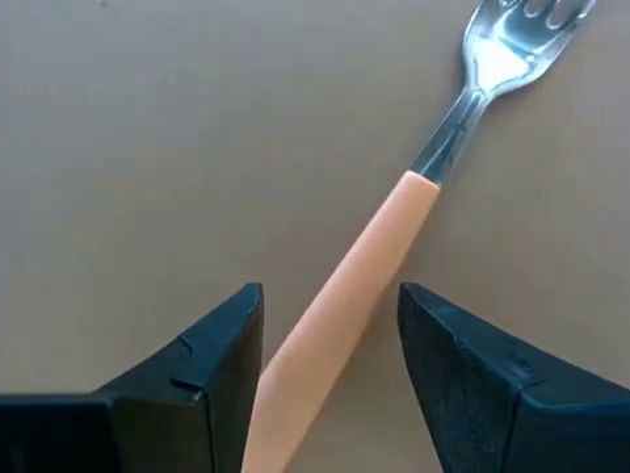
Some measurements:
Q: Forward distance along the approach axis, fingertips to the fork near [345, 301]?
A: 0.9 cm
